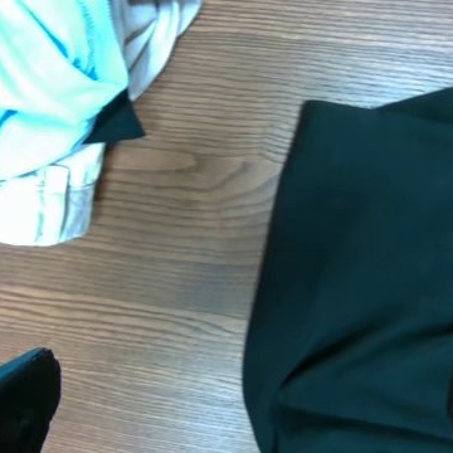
The separation between the fingertips and the garment located at (427, 178) measures 24.5 cm.
The forward distance from the fingertips along the tool axis to the black fabric located at (117, 126) is 17.3 cm.
With respect to the fingers, the black fabric located at (117, 126) is located on the left.
In the wrist camera image, pointing straight at the black fabric located at (117, 126) requires the gripper to move up.
